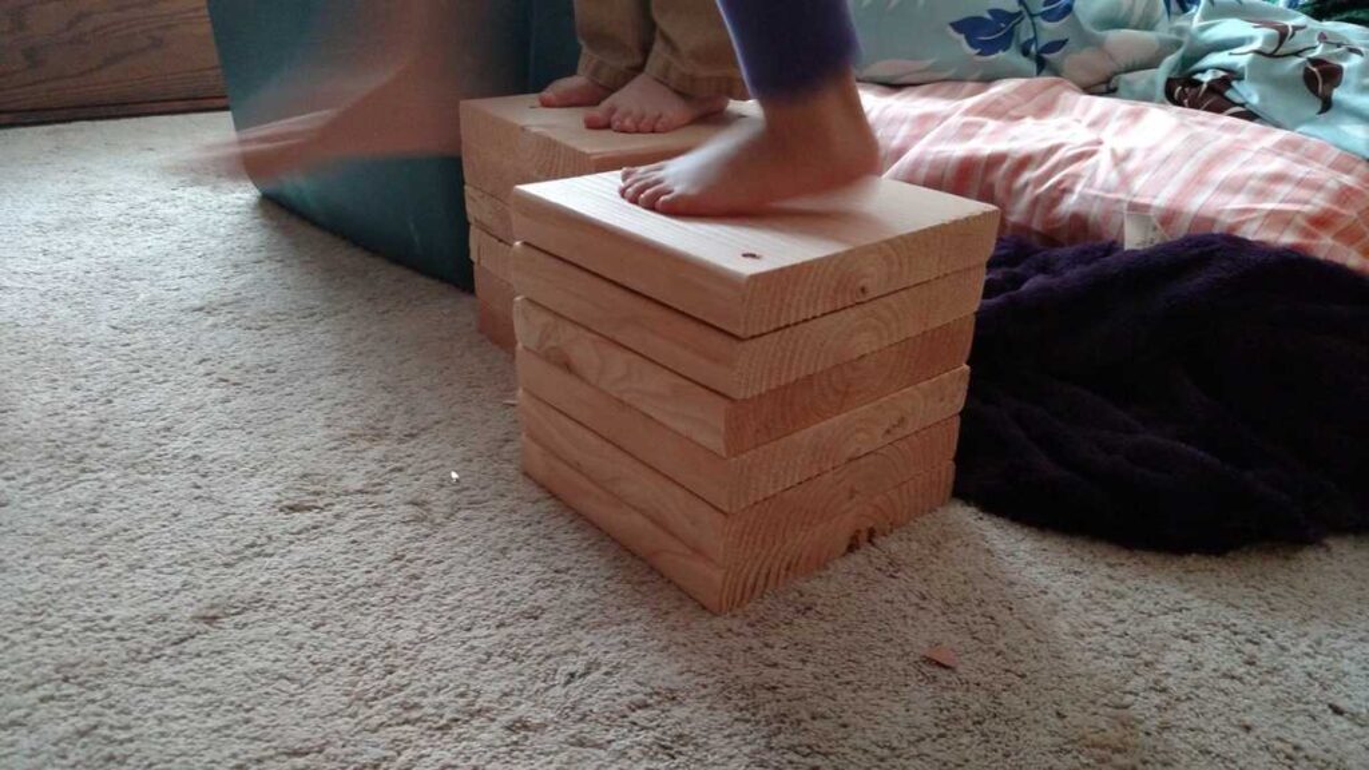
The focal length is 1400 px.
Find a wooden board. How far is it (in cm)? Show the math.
Pixel: (762, 246)
Opposite edges: (516, 238), (988, 251)
Size in pixels = √((988 - 516)² + (251 - 238)²) = 472 px
Actual size ≈ 30.1 cm
Distance = focal length · actual size / size in pixels = 1400 · 30.1 / 472 = 89.3 cm
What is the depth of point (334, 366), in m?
1.194
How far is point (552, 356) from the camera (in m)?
0.983
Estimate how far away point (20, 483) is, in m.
1.001
